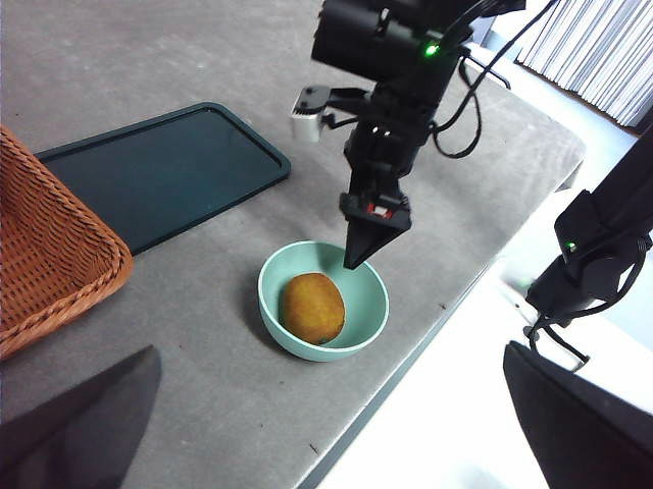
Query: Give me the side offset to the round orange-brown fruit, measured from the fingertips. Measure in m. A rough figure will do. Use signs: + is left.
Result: 0.02
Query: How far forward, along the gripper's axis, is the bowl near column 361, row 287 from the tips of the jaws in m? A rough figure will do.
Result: 0.30
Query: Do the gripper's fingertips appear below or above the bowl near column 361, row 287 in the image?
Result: below
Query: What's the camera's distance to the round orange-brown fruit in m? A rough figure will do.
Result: 0.41
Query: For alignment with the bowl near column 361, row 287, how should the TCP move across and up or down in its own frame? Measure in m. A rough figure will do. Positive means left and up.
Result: -0.03, -0.13
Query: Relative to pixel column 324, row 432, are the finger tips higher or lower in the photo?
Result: higher
